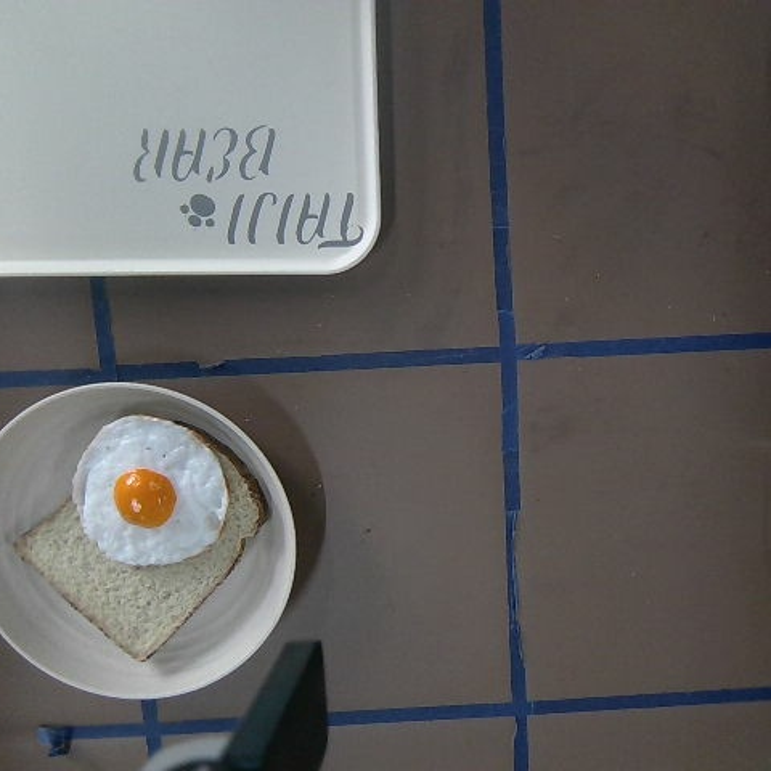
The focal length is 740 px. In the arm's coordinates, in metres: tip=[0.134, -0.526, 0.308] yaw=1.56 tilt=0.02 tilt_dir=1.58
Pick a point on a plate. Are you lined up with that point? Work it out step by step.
Plate: at (26, 469)
Spot straight below the gripper: (503, 432)
Gap right in the image ~ -0.293 m
Gap up in the image ~ -0.015 m
Image right, in the arm's axes = (cos(yaw), sin(yaw)) = (cos(1.56), sin(1.56)) = (0.011, 1.000)
Image up, in the arm's axes = (-sin(yaw), cos(yaw)) = (-1.000, 0.011)
Move = gap right * image right + gap up * image up = -0.293 * (0.011, 1.000) + (-0.015) * (-1.000, 0.011) = (0.012, -0.293) m
Goal = tip + move = (0.134, -0.526) + (0.012, -0.293) = (0.146, -0.819) m
Distance to move = sqrt(0.012**2 + (-0.293)**2) = 0.293 m
Lined up (within 0.02 m)? 0.293 >= 0.02, so no
